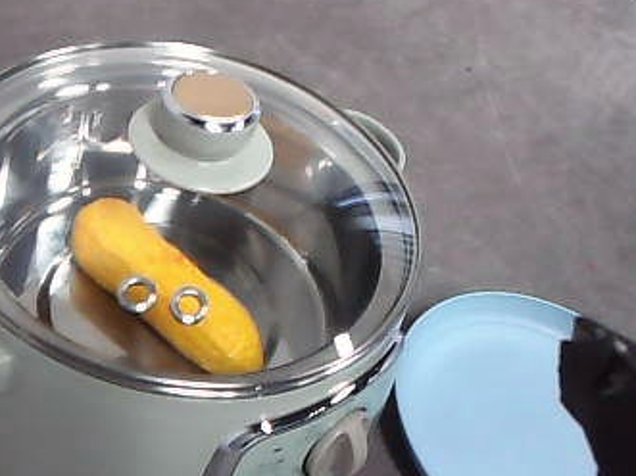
What translation, sideways and vertical only, points the jaws at the plate at (504, 455)?
=> 0.137 metres right and 0.268 metres down
